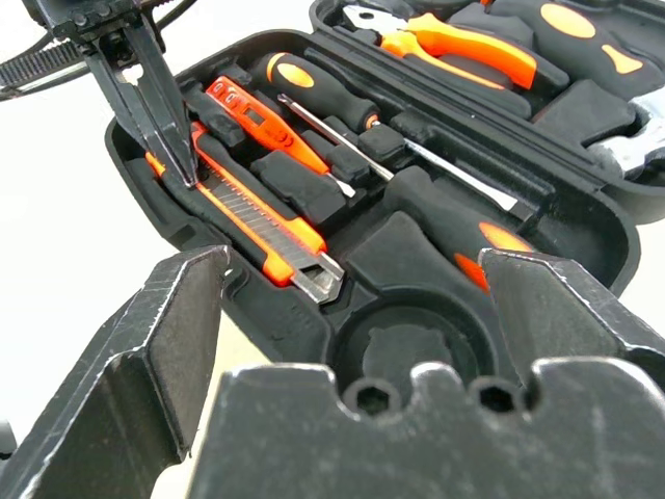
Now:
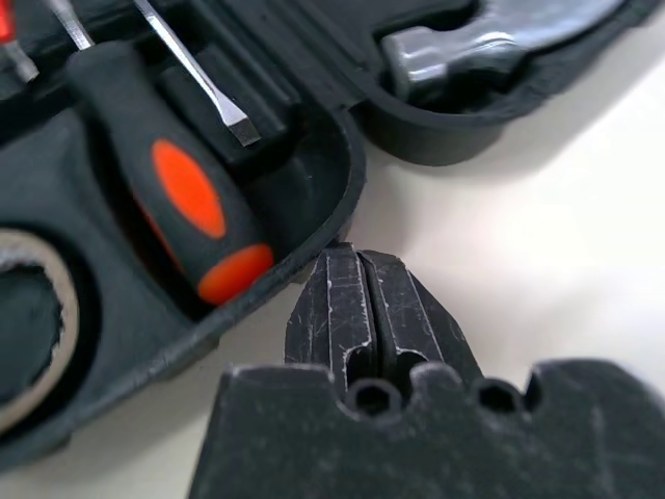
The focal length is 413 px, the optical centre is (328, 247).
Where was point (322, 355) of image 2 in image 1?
on the gripper
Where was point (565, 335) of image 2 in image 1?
out of view
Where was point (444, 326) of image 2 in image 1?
on the gripper
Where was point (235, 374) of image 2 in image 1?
on the gripper
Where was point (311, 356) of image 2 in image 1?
on the gripper
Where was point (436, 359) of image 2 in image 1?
on the gripper
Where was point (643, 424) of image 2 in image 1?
on the gripper
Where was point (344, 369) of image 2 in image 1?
on the gripper
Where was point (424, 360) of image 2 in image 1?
on the gripper
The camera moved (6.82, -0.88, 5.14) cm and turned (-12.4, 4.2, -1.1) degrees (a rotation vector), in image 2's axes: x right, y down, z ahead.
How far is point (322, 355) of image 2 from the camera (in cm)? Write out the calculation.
In image 1: it moves with the camera, so can't triangulate
Depth by eye ≈ 6.3 cm
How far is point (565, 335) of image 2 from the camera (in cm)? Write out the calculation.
In image 1: out of view, so can't triangulate
Depth by eye ≈ 11.8 cm
